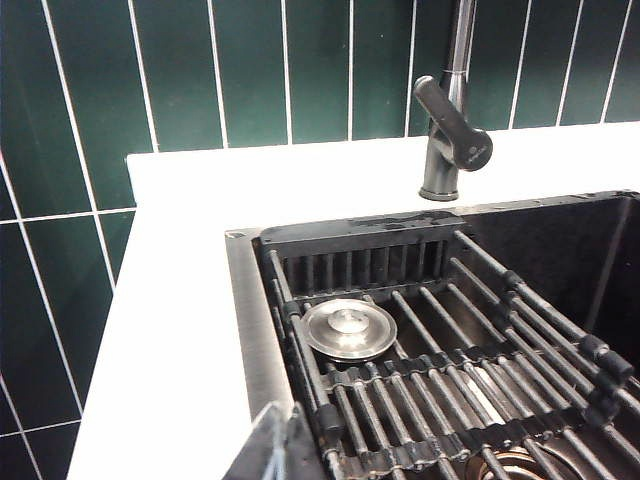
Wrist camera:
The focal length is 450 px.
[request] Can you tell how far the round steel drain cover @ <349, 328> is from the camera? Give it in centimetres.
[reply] Roughly 39.6 centimetres.
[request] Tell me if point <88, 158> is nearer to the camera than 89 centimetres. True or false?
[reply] True.
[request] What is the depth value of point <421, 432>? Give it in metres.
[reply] Roughly 0.315 metres.
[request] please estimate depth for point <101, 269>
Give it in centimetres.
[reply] Roughly 55.3 centimetres.
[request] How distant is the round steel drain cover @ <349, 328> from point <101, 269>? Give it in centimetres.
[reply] Roughly 33.6 centimetres.
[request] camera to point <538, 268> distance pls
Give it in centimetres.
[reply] Roughly 54.8 centimetres.
